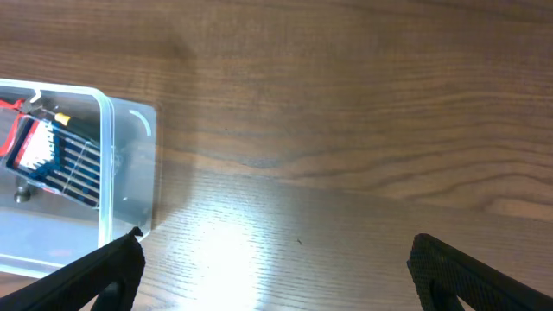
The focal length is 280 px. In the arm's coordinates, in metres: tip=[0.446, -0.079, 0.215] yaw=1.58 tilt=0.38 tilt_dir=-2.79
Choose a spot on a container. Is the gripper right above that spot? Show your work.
Container: pixel (54, 229)
Where the gripper would land: (301, 170)
Error right in the picture ≈ -0.333 m
Error up in the picture ≈ -0.089 m
Picture right, in the arm's axes = (cos(yaw), sin(yaw)) = (cos(1.58), sin(1.58)) = (-0.009, 1.000)
Picture up, in the arm's axes = (-sin(yaw), cos(yaw)) = (-1.000, -0.009)
Move = error right × picture right + error up × picture up = -0.333 × (-0.009, 1.000) + (-0.089) × (-1.000, -0.009) = (0.092, -0.332) m
New position = tip + move = (0.446, -0.079) + (0.092, -0.332) = (0.538, -0.411) m
Distance to move = √(0.092² + (-0.332)²) = 0.345 m
Lined up (within 0.02 m)? 0.345 ≥ 0.02, so no
